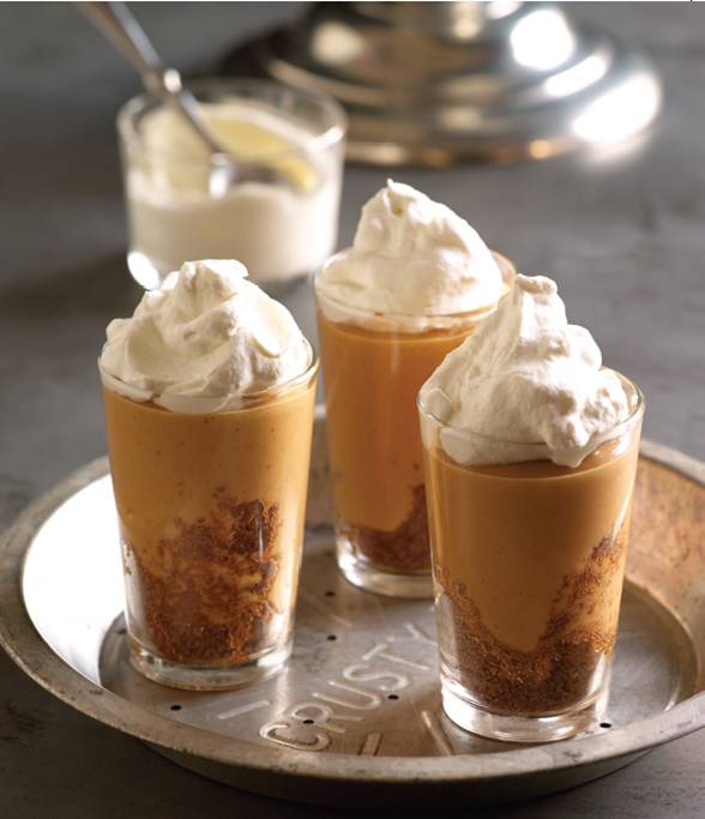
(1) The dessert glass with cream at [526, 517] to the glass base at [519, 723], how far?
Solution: 0.066 m
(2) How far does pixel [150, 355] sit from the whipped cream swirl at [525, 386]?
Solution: 0.105 m
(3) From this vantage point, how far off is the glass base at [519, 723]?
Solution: 0.612 m
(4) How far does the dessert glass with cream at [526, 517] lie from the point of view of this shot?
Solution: 0.581 m
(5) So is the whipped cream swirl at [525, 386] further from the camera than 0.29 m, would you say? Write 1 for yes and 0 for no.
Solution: 1
